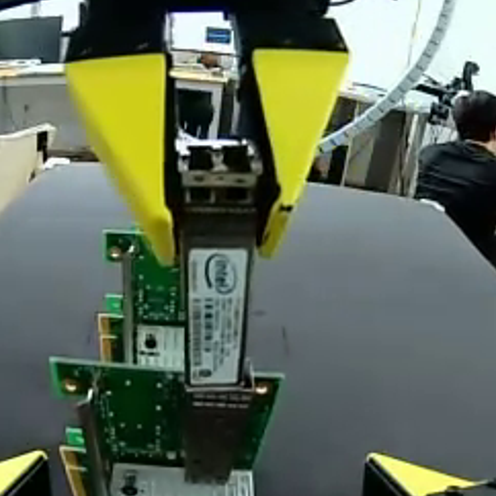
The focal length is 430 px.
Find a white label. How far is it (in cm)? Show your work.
Pixel: (218, 271)
Edge pixels: (189, 316), (242, 316)
Span in pixels = 242 − 189 = 53 px
True span ≈ 1.1 cm
Depth = focal length × true span ÷ span in pixels = 430 × 1.1 ÷ 53 = 8.9 cm
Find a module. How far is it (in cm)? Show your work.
Pixel: (140, 445)
Edge pixels: (51, 371), (268, 425)
Span in pixels = √((268 − 51)² + (425 − 371)²) = 224 px
True span ≈ 6.7 cm
Depth = focal length × true span ÷ span in pixels = 430 × 6.7 ÷ 224 = 12.9 cm
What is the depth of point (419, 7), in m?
2.198
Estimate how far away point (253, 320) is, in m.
0.381
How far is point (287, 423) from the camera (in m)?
0.289
